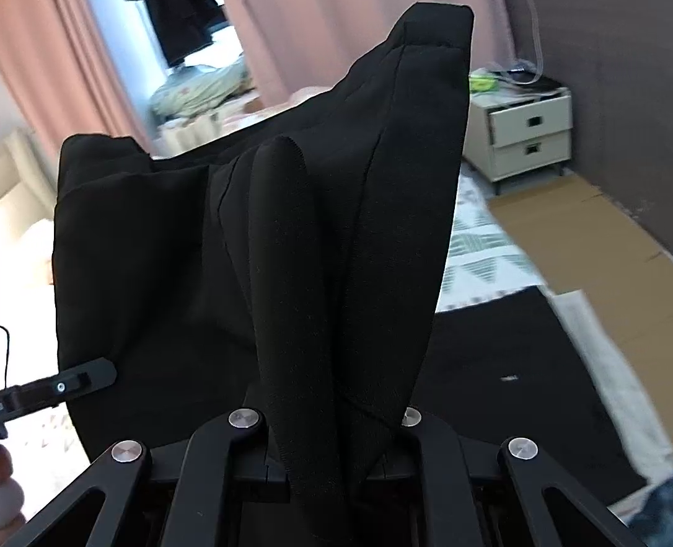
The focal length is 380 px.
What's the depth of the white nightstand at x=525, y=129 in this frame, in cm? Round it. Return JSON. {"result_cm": 134}
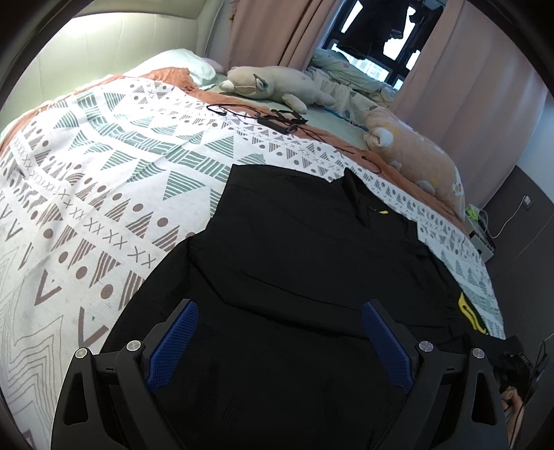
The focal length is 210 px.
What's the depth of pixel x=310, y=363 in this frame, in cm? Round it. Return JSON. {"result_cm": 19}
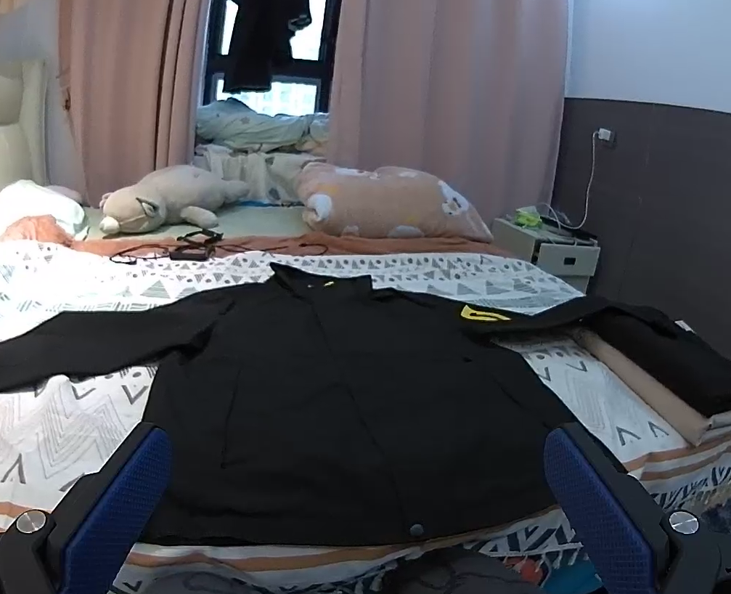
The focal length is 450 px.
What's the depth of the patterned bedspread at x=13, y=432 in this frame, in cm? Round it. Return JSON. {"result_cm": 40}
